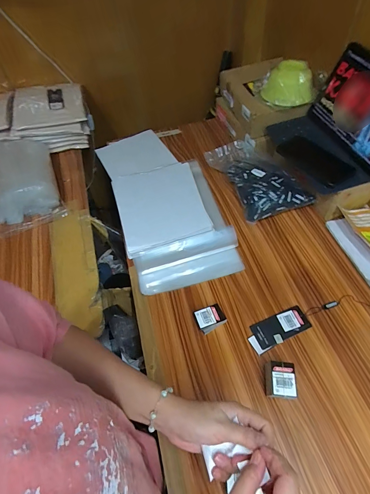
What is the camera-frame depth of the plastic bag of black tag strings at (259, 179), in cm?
73.8
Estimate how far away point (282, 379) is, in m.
0.445
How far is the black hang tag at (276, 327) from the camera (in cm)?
54.0
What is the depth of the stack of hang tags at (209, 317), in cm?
55.1
